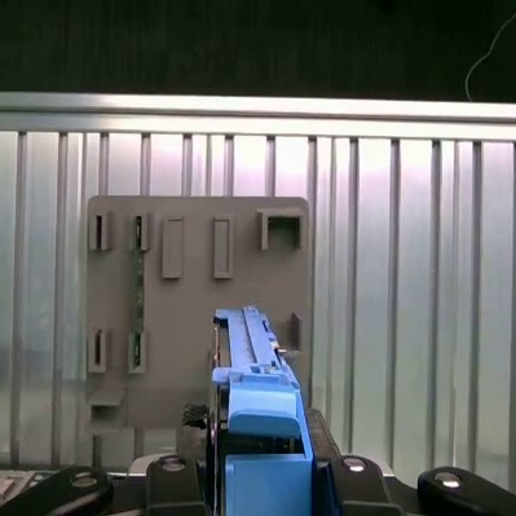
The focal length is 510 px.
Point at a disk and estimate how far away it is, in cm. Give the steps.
Position in the image: (255, 395)
Edges: (211, 415), (304, 409)
Size in the image = sqrt((304 - 211)^2 + (415 - 409)^2) = 93 px
Physical size: about 2.4 cm
Depth = focal length * physical size / size in the image = 510 * 2.4 / 93 = 13.2 cm
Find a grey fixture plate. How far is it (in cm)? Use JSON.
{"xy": [194, 272], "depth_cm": 47.4}
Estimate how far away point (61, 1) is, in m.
1.306
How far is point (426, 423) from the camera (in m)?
0.487
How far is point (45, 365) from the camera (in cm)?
48.6
